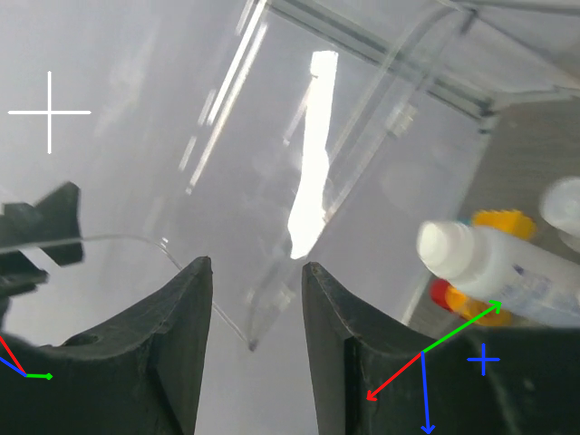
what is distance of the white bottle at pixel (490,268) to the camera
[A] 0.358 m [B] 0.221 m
B
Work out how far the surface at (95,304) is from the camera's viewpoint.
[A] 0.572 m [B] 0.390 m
A
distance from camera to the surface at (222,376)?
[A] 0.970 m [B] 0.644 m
B
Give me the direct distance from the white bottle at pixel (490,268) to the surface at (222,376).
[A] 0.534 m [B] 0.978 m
A
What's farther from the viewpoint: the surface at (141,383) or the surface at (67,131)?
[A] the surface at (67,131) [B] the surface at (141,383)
A
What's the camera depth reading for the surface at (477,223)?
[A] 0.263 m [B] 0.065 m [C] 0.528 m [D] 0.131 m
C
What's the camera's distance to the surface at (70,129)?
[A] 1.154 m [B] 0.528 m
B
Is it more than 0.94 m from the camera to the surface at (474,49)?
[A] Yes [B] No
B
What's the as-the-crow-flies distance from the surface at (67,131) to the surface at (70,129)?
0.005 m
